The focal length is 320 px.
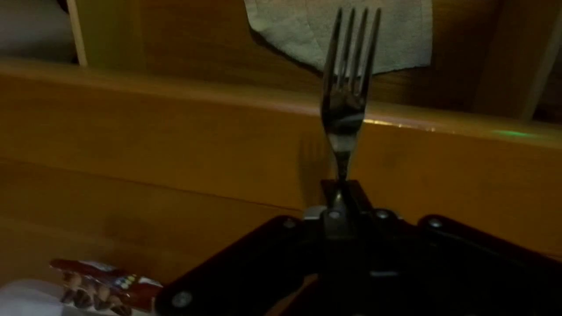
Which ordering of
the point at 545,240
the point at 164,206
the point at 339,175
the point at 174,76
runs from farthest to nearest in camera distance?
the point at 174,76 → the point at 164,206 → the point at 545,240 → the point at 339,175

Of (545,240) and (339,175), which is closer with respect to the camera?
(339,175)

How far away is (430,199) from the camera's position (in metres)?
0.231

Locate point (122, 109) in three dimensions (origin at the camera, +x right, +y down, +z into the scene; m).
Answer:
(-0.122, -0.039, 0.246)

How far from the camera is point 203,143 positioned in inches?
9.68

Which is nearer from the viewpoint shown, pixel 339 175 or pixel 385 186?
pixel 339 175

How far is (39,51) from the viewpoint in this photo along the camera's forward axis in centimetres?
100.3

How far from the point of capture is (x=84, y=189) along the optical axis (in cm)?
28.9

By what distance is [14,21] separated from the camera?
97.2cm

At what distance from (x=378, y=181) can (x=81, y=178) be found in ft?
0.825

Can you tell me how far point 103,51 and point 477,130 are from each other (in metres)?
0.434

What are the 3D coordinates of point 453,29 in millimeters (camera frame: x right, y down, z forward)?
(211, -162, 398)

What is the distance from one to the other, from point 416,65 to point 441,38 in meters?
0.042

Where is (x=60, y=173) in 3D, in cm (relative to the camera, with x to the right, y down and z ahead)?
(-19.7, 1.1, 28.5)

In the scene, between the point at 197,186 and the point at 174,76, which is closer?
the point at 197,186

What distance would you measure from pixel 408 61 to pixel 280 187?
280mm

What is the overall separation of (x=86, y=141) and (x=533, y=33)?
410 millimetres

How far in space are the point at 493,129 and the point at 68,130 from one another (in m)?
0.315

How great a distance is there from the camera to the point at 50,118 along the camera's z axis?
0.854 ft

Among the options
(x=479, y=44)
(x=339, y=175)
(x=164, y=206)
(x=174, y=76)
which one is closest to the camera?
(x=339, y=175)

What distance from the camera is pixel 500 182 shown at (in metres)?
0.217

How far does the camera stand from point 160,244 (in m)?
0.302

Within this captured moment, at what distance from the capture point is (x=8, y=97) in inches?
10.16
